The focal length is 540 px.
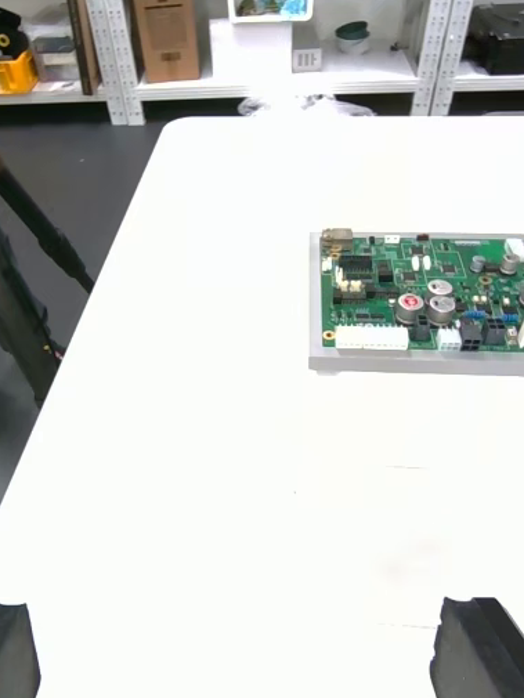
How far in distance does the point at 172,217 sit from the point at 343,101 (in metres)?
2.022

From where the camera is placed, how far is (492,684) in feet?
0.263

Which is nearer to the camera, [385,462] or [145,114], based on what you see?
[385,462]

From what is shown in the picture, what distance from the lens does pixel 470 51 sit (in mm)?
2433

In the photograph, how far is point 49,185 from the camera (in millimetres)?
2165

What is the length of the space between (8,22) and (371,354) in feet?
8.853

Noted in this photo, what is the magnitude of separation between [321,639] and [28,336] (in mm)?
550

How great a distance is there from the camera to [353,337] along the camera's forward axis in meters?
0.391

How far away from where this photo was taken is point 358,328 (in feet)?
1.310

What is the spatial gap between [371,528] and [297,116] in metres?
0.790

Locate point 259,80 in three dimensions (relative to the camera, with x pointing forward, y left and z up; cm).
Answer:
(240.6, 1.3, 116.9)

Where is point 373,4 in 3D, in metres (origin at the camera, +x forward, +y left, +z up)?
(2.478, -0.498, 1.535)

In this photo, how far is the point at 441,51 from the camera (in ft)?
7.535

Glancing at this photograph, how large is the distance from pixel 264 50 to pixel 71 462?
226.9cm

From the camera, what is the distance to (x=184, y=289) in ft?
2.214

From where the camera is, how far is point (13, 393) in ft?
5.029

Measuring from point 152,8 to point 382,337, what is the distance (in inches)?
92.28

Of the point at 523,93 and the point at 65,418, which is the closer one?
the point at 65,418

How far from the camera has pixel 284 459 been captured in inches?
19.90

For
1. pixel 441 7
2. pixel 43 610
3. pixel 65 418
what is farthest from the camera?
pixel 441 7

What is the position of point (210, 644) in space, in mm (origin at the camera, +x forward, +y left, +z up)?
(397, 39, -224)

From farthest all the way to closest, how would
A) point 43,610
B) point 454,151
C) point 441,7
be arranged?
point 441,7 → point 454,151 → point 43,610

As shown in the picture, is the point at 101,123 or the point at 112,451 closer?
the point at 112,451
